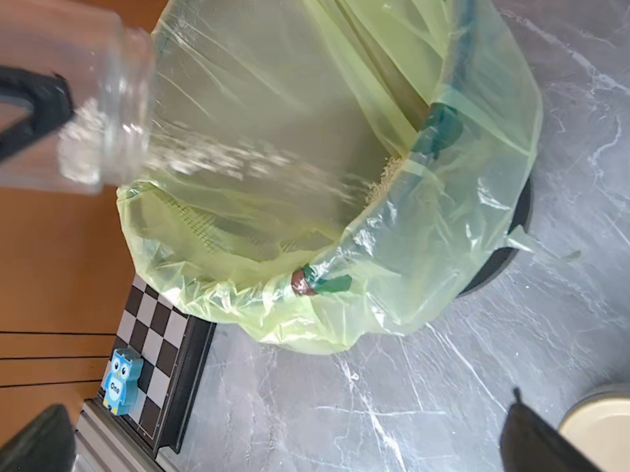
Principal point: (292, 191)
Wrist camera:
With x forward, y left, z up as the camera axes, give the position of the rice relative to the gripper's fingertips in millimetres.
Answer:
(101, 90, 67)
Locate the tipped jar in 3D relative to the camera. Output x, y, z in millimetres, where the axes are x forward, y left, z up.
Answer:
(181, 112, 60)
